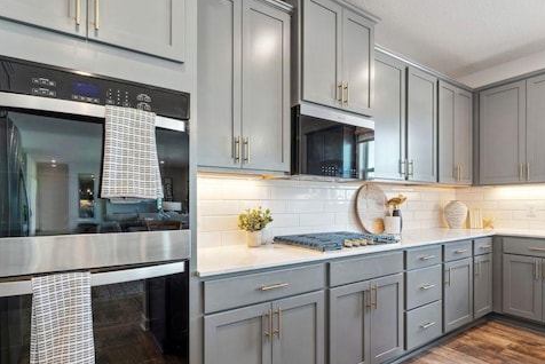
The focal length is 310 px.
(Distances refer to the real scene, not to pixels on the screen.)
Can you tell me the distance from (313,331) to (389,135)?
1.78 m

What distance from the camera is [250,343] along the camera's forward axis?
4.86ft

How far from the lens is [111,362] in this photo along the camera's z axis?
3.56 feet

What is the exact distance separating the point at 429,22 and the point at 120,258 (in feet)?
9.51

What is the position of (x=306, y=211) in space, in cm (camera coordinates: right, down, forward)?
(27, 25, 257)

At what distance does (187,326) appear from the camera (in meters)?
1.28

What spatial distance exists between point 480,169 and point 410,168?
3.99 ft

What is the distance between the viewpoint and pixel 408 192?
11.3 feet

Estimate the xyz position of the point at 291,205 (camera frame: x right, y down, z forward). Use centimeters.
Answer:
(14, 19, 249)

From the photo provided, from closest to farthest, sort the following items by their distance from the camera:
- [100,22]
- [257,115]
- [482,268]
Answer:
[100,22], [257,115], [482,268]

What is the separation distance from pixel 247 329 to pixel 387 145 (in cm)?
196

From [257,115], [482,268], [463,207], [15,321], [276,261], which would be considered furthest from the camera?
[463,207]

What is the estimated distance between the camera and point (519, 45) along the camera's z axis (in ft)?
10.6

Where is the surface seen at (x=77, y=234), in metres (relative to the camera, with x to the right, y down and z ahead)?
(-0.69, 0.18, 1.04)

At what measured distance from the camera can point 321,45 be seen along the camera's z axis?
217 cm

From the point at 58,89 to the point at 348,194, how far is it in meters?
2.36

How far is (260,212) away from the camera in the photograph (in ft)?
7.04

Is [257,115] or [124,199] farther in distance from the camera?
[257,115]

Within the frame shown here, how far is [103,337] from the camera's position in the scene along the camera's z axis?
3.50 ft

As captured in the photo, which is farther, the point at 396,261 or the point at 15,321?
the point at 396,261

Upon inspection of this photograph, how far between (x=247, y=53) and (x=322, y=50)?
0.55 m

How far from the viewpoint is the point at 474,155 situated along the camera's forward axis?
364 cm
